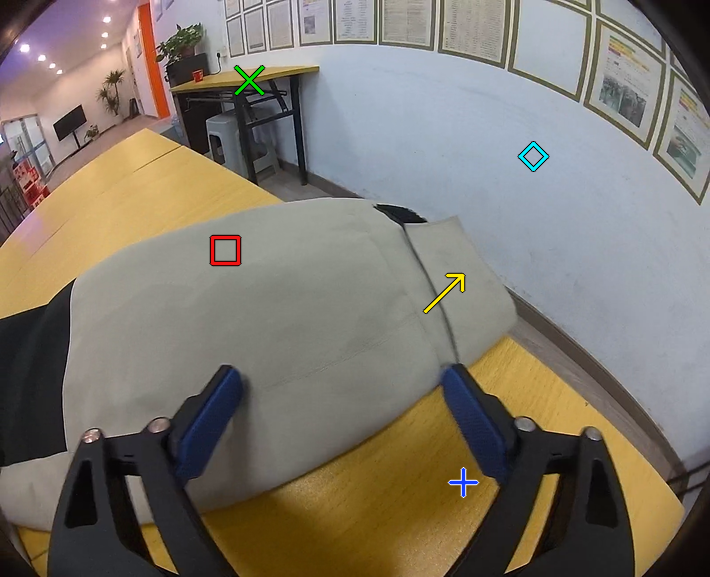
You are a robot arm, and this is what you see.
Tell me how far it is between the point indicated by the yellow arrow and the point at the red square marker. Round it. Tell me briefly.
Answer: Roughly 16cm.
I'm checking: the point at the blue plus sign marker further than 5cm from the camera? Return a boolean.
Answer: true
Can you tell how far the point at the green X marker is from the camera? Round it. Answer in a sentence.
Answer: I'd say 87cm.
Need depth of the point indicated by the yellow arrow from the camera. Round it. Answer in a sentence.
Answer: The point indicated by the yellow arrow sits about 17cm away.
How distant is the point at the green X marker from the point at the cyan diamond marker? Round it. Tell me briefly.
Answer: Roughly 113cm in a straight line.
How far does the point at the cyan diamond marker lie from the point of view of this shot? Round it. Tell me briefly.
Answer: 61cm, roughly.
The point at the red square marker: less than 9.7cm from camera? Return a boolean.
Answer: false
